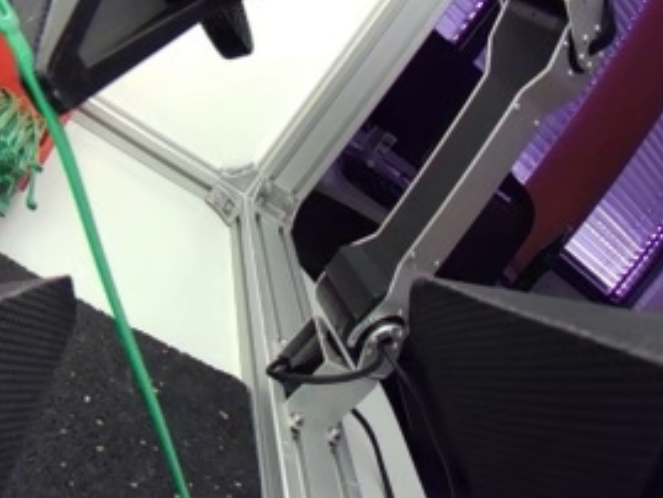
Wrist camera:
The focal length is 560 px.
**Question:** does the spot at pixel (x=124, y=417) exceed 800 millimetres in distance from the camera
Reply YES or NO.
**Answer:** NO.

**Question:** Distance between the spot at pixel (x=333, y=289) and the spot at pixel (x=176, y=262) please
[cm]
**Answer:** About 20.1 centimetres.

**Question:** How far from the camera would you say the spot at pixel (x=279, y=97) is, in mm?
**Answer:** About 763 millimetres.

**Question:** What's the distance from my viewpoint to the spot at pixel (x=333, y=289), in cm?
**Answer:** About 47.7 centimetres.

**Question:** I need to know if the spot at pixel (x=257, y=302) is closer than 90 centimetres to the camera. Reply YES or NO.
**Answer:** YES.

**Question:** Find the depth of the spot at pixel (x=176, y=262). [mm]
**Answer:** About 586 millimetres.

